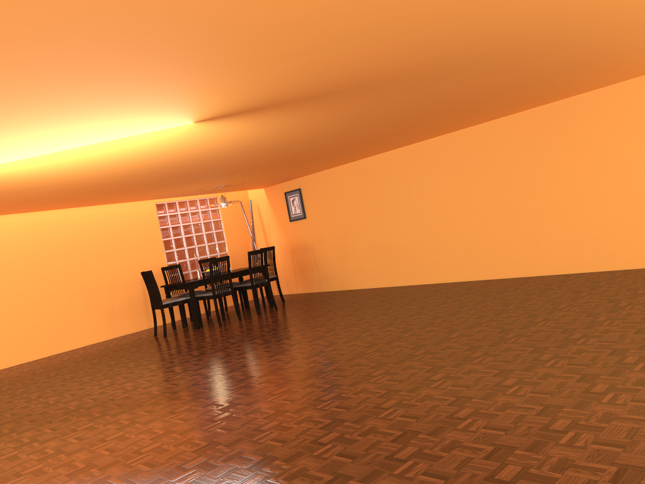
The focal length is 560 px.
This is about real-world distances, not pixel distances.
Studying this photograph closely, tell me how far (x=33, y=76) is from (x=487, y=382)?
246 centimetres

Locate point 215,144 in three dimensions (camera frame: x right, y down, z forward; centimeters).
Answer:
(-85, -77, 442)

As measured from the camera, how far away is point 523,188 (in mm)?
5856

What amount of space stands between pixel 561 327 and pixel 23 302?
596 cm

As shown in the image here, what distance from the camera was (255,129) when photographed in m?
4.13

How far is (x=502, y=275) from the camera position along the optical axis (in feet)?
20.2

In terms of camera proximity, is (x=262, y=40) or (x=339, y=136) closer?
(x=262, y=40)

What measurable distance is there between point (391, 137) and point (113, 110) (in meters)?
3.47

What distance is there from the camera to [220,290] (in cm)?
670

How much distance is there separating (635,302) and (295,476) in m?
2.93

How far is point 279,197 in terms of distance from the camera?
862 cm

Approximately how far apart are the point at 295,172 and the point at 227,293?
1858 mm

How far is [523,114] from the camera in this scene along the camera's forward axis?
5743mm

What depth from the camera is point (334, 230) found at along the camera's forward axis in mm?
7888

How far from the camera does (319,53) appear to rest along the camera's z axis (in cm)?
265

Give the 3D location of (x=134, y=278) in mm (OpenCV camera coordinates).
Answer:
(-2575, 496, 7649)

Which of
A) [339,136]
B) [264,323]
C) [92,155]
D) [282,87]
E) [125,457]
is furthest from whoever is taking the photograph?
[264,323]

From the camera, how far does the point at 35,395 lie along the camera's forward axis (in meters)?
4.55

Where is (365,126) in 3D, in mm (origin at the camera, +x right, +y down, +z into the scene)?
(373, -1009, 4903)

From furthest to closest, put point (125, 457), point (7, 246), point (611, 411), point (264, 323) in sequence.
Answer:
point (7, 246) > point (264, 323) > point (125, 457) > point (611, 411)

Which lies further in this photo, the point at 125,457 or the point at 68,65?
the point at 125,457

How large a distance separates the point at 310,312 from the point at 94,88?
4.20 m
